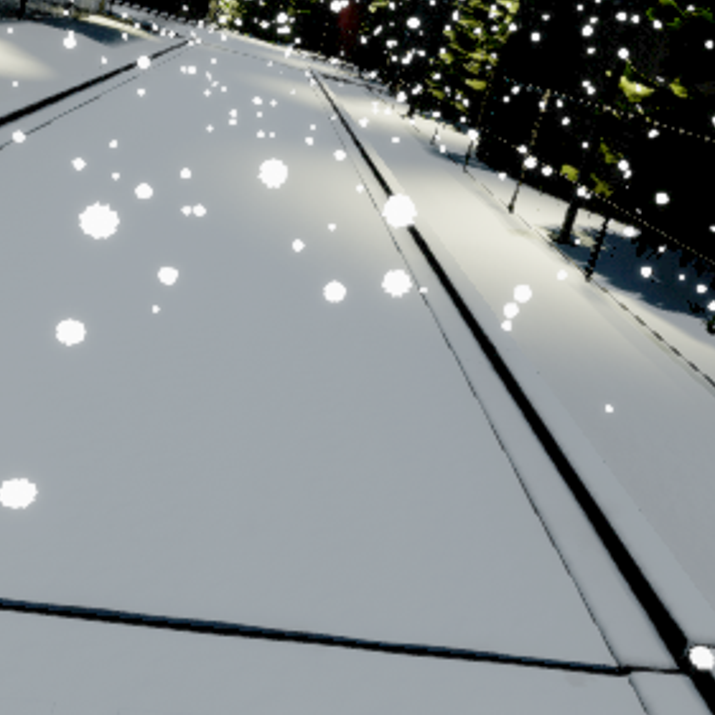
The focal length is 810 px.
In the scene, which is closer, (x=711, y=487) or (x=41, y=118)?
(x=711, y=487)

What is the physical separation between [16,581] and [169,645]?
2.99 ft

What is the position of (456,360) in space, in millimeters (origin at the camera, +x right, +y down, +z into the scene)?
(1183, -28, 9498)

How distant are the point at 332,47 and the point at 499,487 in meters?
74.9

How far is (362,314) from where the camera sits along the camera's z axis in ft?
33.4

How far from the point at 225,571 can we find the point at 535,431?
3780 millimetres

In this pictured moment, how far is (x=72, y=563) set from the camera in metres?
5.00

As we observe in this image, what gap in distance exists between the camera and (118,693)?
430cm

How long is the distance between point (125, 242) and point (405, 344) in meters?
3.79

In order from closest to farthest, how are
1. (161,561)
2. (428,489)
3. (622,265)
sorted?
(161,561) < (428,489) < (622,265)

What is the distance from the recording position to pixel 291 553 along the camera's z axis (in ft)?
18.3

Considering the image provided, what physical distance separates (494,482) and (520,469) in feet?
1.05

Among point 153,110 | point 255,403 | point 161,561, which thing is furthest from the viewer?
point 153,110

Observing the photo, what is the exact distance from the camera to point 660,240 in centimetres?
1722

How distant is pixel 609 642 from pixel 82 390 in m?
4.31

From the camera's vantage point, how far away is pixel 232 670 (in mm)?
4574

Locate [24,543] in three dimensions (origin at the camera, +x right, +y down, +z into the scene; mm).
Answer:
(-1877, 1004, 5058)

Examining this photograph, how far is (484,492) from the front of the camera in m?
6.90

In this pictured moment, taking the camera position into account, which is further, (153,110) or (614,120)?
(153,110)

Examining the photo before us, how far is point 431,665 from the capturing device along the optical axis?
195 inches

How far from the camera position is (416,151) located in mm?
26635

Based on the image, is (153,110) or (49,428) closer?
(49,428)

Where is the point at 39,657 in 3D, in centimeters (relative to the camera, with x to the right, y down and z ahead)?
(-152, 141, 439)
